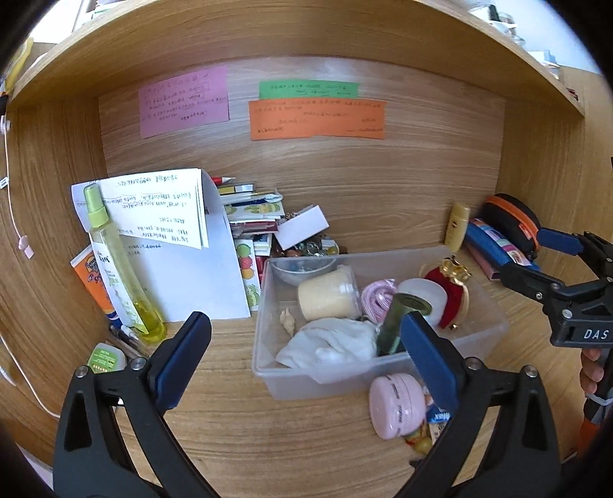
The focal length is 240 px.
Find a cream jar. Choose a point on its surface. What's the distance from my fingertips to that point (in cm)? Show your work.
Where the fingertips would meet: at (305, 308), depth ≈ 13.1 cm
Cream jar: at (328, 297), depth ≈ 26.1 cm
Ahead = object depth - fingertip depth = 26.1 - 13.1 = 13.0 cm
Right of the fingertips ≈ 2.5 cm
Down from the fingertips ≈ 2.2 cm
Distance = √(ahead² + right² + down²) = √(13.0² + 2.5² + 2.2²) = 13.4 cm
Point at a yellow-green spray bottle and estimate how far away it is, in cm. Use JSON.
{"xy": [114, 260], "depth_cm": 19.7}
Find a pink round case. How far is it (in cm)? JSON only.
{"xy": [398, 407], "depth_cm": 14.3}
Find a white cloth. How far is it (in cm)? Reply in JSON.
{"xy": [329, 341], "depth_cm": 20.3}
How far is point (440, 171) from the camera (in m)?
0.383
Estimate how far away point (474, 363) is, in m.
0.060
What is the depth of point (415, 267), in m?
0.316
